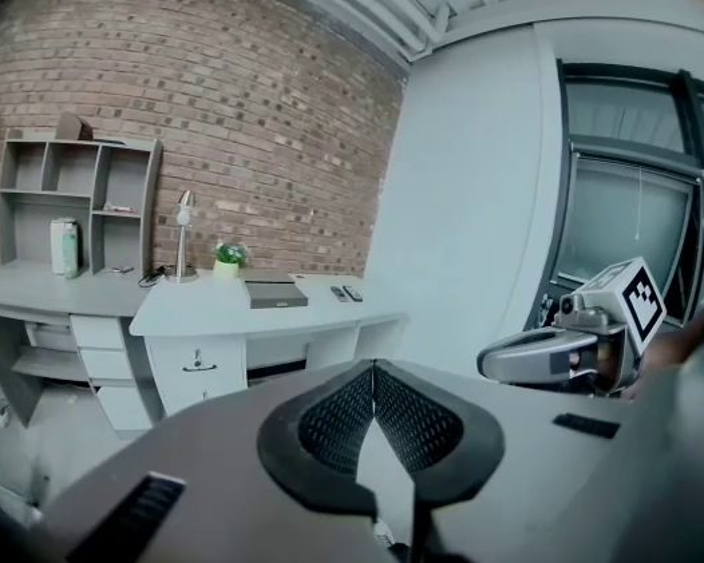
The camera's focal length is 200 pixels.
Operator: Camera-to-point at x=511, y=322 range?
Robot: 84.3 centimeters.
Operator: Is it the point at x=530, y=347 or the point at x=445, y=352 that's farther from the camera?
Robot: The point at x=445, y=352.
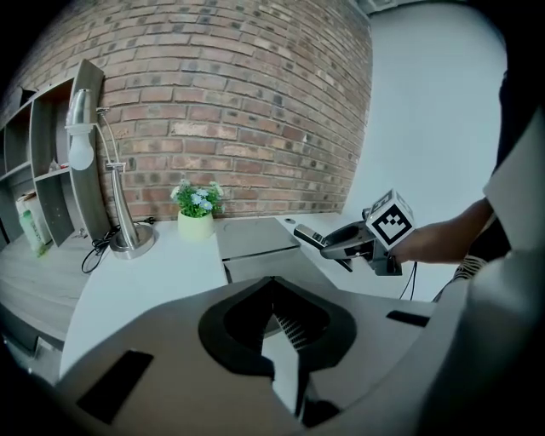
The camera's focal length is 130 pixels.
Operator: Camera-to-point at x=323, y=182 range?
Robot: 72.5 centimeters.
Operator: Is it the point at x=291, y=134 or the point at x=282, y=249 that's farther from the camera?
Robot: The point at x=291, y=134.
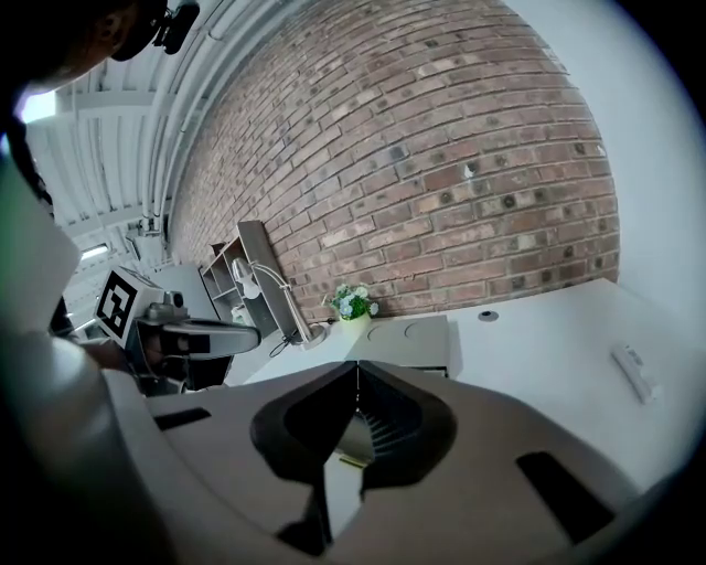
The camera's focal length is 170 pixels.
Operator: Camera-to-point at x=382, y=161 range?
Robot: 44.8 centimeters.
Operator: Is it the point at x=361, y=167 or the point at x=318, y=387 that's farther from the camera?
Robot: The point at x=361, y=167.
